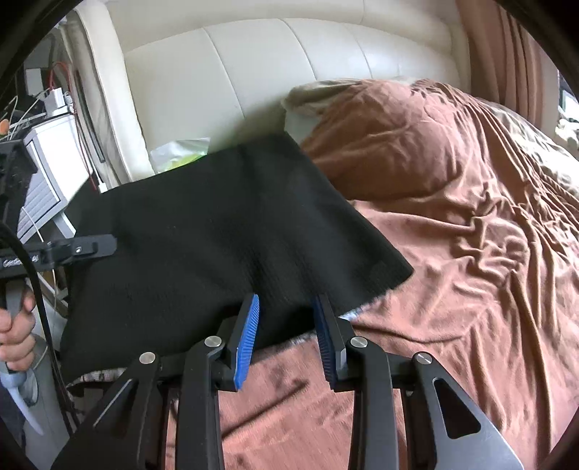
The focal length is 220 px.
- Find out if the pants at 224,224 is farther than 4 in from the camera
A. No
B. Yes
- B
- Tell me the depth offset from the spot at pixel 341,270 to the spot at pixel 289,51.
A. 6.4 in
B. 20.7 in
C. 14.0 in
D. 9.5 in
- D
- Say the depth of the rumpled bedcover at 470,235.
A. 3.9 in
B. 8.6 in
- B
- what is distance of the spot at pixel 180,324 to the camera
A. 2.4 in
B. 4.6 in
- B
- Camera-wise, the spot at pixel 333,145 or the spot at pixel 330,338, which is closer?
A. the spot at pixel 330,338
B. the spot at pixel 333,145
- A
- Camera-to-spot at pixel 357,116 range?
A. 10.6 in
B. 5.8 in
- A
